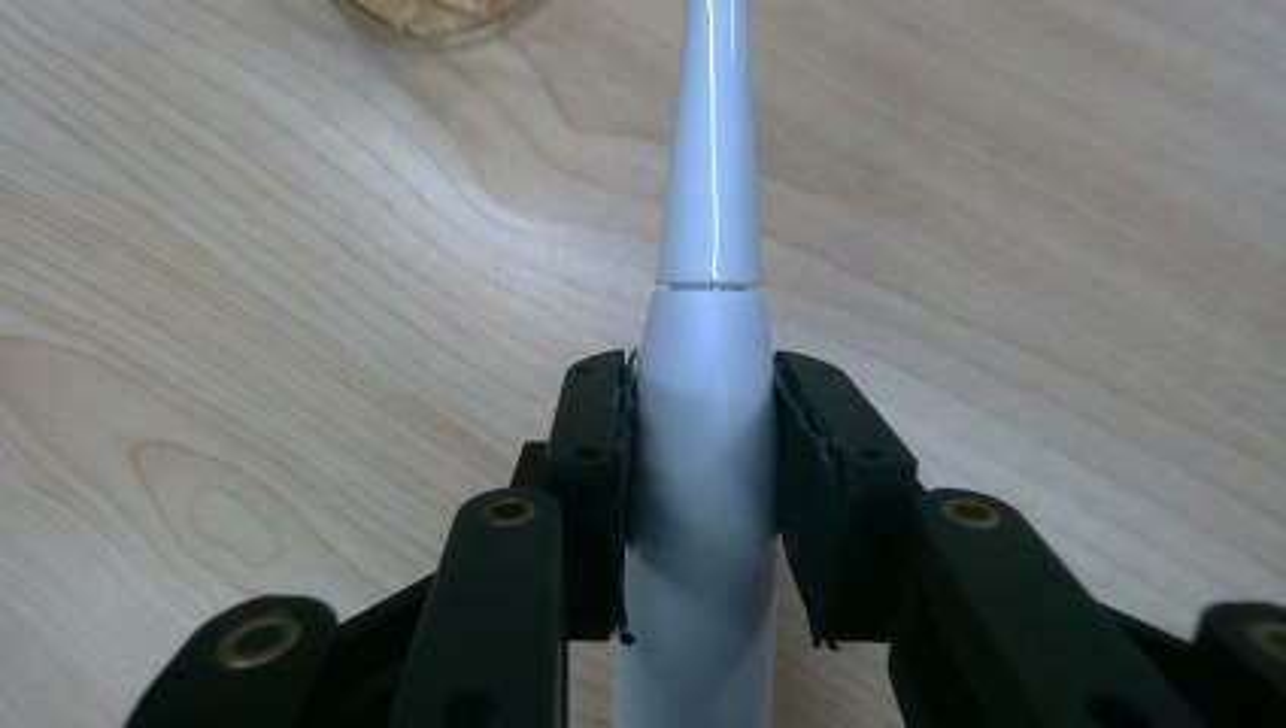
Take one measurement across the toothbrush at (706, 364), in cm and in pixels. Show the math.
True size ≈ 1.9 cm
Opposite edges: (638, 361), (772, 368)
Size in the image = √((772 − 638)² + (368 − 361)²) = 134 px
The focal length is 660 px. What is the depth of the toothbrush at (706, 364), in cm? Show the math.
Distance = focal length × true size ÷ size in the image = 660 × 1.9 ÷ 134 = 9.4 cm
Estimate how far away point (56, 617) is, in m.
0.15
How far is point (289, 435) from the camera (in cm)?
15.0
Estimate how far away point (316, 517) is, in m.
0.15
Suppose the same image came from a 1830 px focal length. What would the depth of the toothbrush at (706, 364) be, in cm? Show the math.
Distance = focal length × true size ÷ size in the image = 1830 × 1.9 ÷ 134 = 25.9 cm
